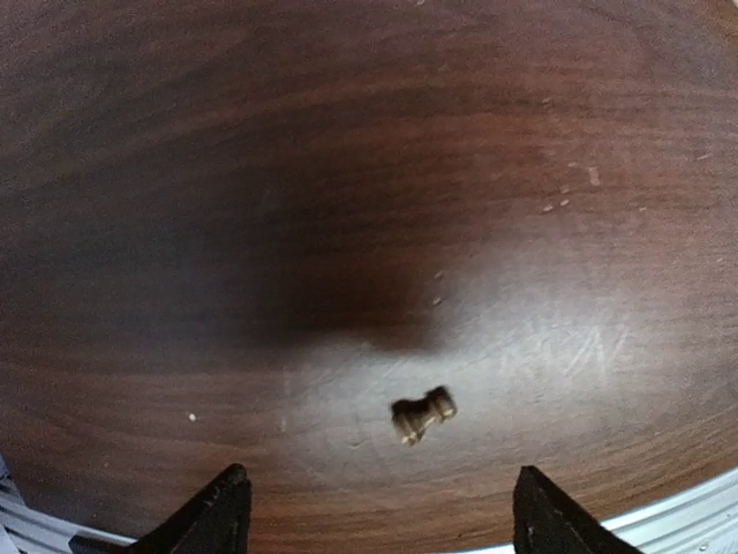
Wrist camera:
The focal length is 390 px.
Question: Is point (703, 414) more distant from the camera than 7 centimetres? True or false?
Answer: true

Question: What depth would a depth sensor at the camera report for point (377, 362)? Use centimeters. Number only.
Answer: 16.4

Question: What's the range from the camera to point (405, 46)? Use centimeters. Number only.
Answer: 13.9

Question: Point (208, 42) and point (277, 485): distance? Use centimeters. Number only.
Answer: 21.5

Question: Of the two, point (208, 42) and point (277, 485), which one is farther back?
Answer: point (277, 485)

